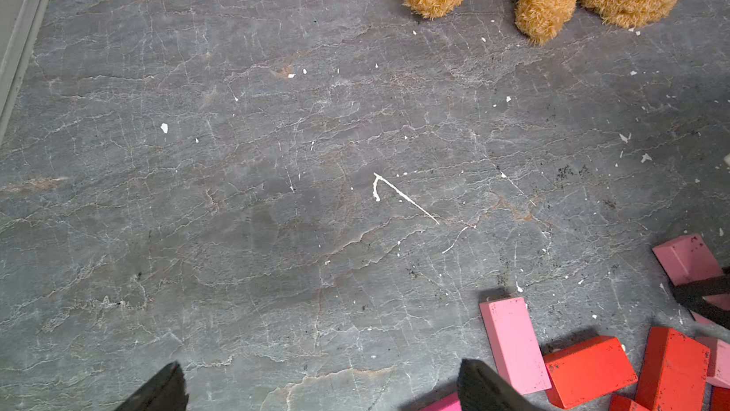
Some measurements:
The red block seen at (x=590, y=368): how long?
Answer: I'd guess 5.9 centimetres.
The light pink block seen at (x=673, y=254) is how far from the camera?
Answer: The depth is 23.3 centimetres.
please estimate depth for the red block seen at (x=590, y=368)
Answer: The red block seen at (x=590, y=368) sits about 20.9 centimetres away.
